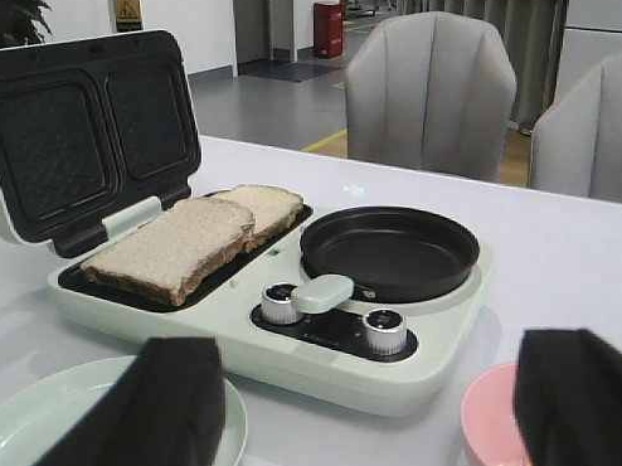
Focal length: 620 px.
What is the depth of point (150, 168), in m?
0.665
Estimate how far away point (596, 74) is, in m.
1.265
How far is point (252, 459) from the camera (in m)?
0.420
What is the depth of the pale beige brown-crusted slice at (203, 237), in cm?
55.7
